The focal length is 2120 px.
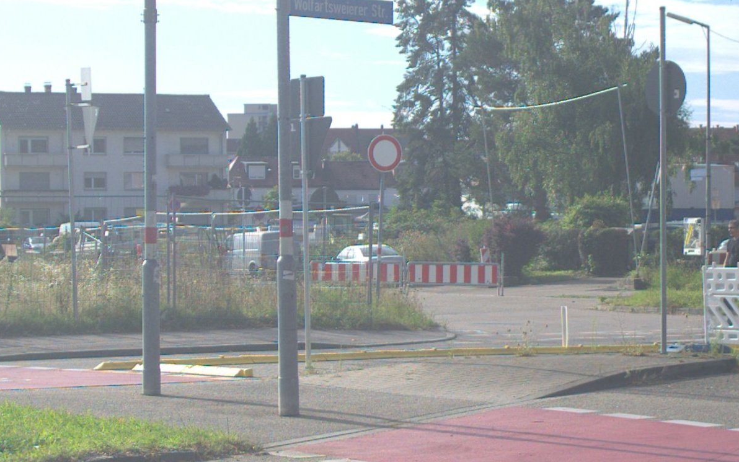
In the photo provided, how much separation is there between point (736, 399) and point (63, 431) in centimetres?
688

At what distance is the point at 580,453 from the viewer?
14.8m

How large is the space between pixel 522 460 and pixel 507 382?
5.87 meters

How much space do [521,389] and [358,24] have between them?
4169mm

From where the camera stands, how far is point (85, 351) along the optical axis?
27051 millimetres

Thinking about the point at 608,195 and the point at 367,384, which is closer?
the point at 367,384

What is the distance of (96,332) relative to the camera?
2986cm

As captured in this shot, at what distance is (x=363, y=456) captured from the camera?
1449 centimetres

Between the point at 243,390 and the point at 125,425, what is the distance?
4.68 meters

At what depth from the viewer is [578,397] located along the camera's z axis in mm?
19659

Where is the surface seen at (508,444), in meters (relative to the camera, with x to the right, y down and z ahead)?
(1.00, 1.53, 15.33)

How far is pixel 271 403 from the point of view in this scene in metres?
18.7

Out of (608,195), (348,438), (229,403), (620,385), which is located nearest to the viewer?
(348,438)

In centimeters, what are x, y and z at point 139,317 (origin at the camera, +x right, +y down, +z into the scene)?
(-334, 125, 3064)

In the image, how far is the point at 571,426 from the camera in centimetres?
1687

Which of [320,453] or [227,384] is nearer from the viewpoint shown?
[320,453]

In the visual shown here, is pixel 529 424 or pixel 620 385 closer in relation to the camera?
pixel 529 424

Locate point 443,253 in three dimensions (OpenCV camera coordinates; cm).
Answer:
(262, 81, 7518)

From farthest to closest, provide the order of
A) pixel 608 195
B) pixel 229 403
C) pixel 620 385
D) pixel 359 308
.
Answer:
1. pixel 608 195
2. pixel 359 308
3. pixel 620 385
4. pixel 229 403

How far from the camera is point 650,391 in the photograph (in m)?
20.0

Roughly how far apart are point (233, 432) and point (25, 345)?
1243 centimetres

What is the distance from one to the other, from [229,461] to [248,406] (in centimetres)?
426

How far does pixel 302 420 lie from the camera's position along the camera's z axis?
677 inches
